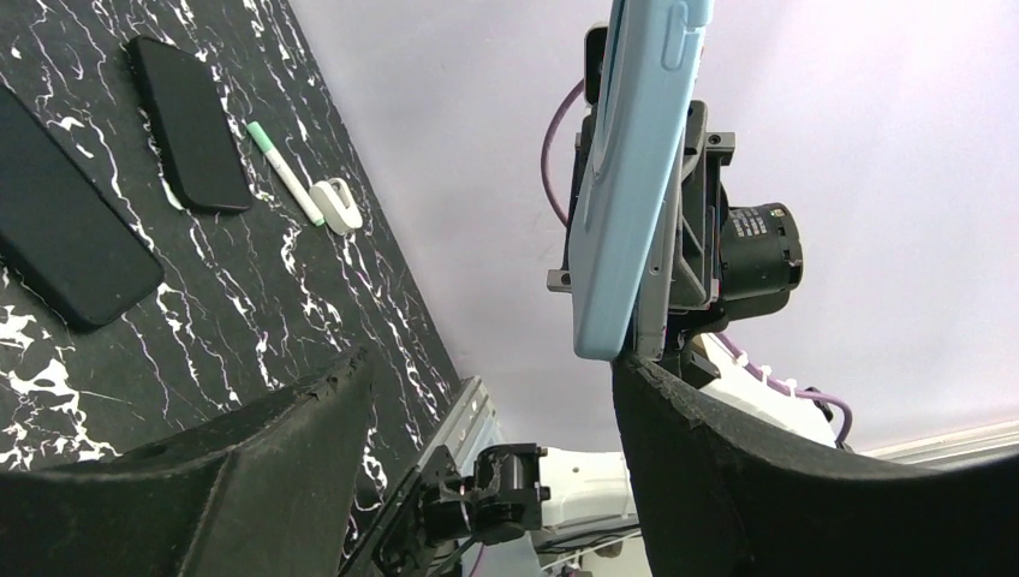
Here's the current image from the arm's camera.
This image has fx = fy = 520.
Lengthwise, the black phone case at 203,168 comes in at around 15.4 cm.
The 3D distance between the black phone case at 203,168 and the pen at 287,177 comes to 11.3 cm.
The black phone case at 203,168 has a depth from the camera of 44.0 cm.
